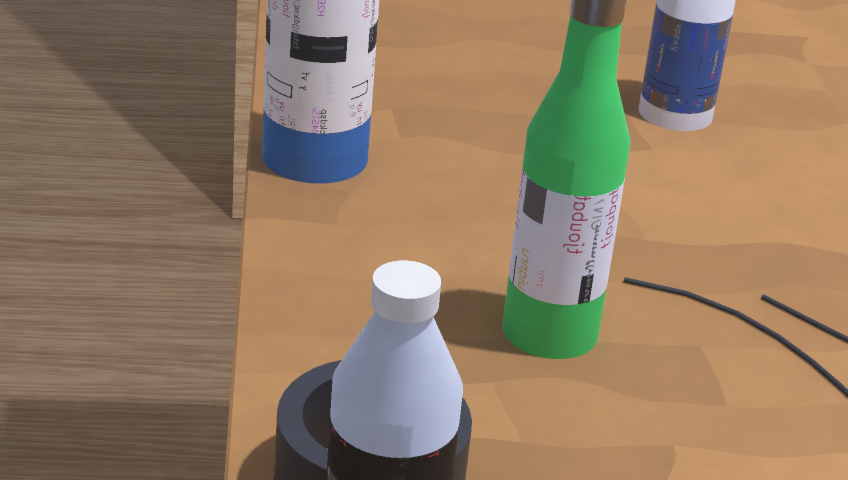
Could you work out the distance between the point at (328, 101) and the bottle at (396, 386)?
A: 84 centimeters B: 43 centimeters
-> B
Taking the point at (663, 475) as the closer one, how much farther is the point at (151, 357)?
A: 127 centimeters B: 54 centimeters C: 83 centimeters D: 195 centimeters
-> A
The bottle at (396, 386) is how far from the camera?
A: 235 centimeters B: 131 centimeters C: 73 centimeters
-> C
